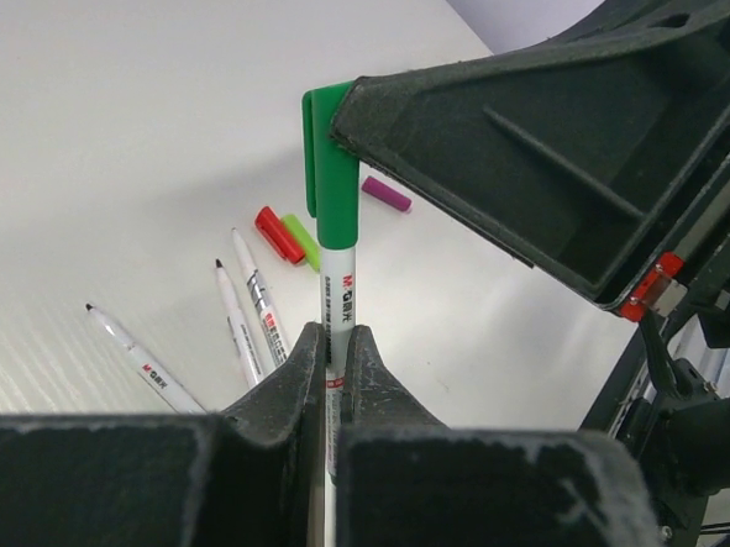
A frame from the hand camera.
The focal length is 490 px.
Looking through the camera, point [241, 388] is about 26.2 centimetres away.
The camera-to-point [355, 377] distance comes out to 10.3 centimetres.
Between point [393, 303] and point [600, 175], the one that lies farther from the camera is point [393, 303].
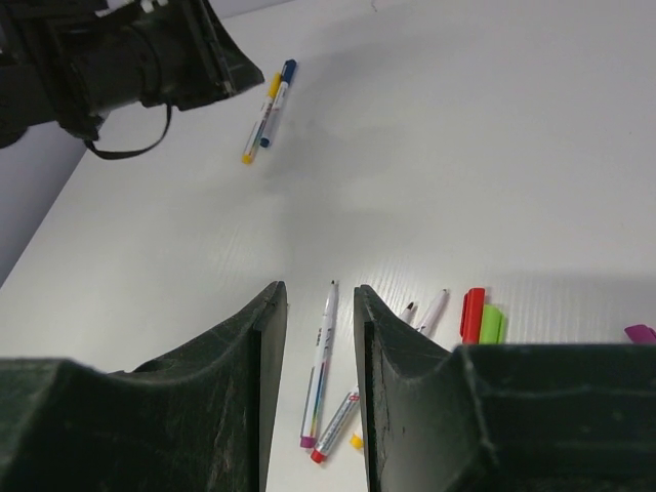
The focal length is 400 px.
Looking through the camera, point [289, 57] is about 55.1 centimetres away.
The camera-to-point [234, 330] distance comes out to 9.9 centimetres.
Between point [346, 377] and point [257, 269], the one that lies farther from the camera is point [257, 269].
